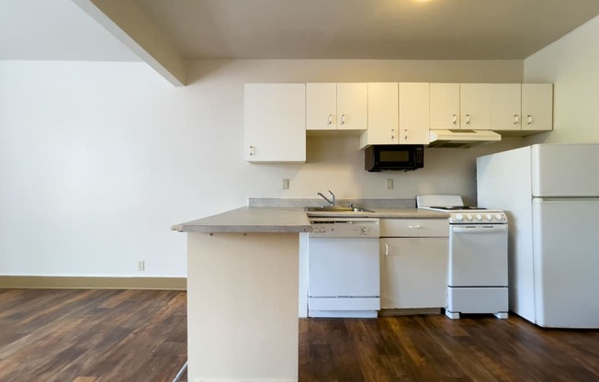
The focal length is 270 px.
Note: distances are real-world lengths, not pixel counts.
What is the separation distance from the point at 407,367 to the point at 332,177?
1.81 m

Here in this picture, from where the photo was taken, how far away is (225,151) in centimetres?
296

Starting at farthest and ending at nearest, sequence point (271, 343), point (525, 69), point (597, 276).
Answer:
point (525, 69) > point (597, 276) > point (271, 343)

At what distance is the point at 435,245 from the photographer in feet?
7.78

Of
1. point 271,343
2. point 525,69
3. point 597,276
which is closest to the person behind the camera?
point 271,343

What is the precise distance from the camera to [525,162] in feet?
7.26

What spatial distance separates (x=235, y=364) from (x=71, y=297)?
7.66ft

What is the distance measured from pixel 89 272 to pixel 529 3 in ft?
15.2

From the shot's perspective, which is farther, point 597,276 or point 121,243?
point 121,243

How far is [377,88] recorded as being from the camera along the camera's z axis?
2.59 m

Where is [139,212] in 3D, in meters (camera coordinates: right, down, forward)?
(-1.72, 0.23, 2.96)

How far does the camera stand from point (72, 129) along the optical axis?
115 inches

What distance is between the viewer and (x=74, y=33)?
239 cm

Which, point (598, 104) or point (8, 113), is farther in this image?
point (8, 113)

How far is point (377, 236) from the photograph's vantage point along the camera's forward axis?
2.34 metres

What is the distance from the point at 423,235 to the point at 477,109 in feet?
4.40

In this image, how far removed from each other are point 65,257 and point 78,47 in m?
2.15

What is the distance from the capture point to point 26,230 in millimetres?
2943

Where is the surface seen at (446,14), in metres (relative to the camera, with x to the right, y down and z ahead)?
(1.14, -1.37, 2.13)

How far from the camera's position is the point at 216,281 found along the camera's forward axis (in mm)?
1386

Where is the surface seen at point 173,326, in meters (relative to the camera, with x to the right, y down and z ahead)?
(-1.00, 1.07, 2.18)

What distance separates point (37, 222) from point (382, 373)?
143 inches

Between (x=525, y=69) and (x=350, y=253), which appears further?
(x=525, y=69)
